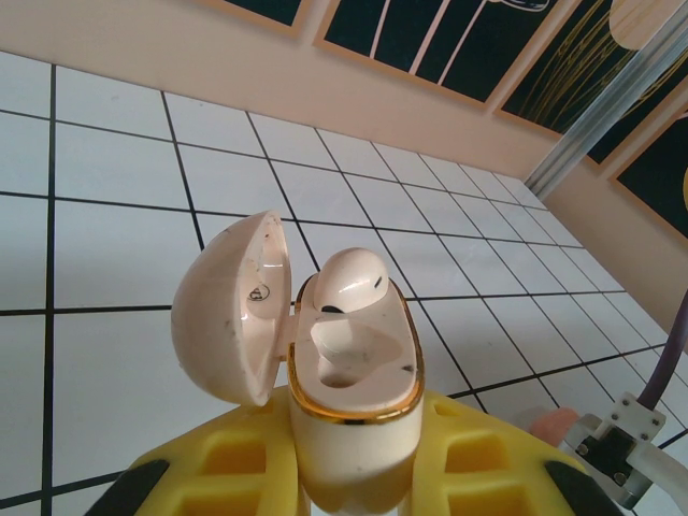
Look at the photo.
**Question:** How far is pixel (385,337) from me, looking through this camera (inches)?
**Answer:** 3.0 inches.

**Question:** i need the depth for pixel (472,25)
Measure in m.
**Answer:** 0.561 metres.

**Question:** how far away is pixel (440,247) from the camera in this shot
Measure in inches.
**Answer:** 20.1 inches.

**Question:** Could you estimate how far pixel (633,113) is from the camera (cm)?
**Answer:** 76.3 centimetres.

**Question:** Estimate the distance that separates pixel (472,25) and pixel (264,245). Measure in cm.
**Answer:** 59.7 centimetres.

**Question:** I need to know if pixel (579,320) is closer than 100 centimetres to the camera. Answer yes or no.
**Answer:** Yes.

